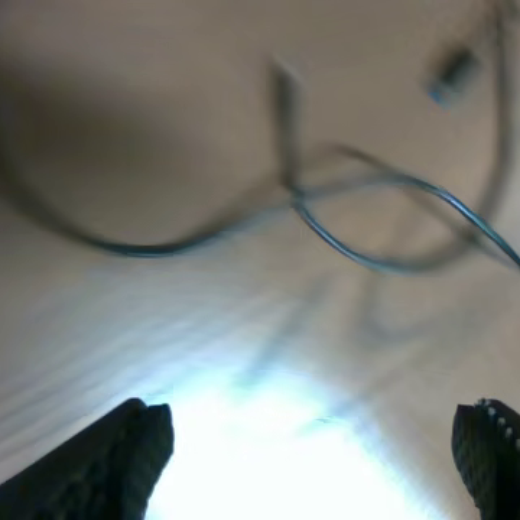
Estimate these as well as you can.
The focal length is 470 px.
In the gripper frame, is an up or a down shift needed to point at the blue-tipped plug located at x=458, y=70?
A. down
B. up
B
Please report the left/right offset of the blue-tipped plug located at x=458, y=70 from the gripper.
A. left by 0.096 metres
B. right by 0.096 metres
B
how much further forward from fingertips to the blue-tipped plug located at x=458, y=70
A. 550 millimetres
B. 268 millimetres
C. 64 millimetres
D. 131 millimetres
B
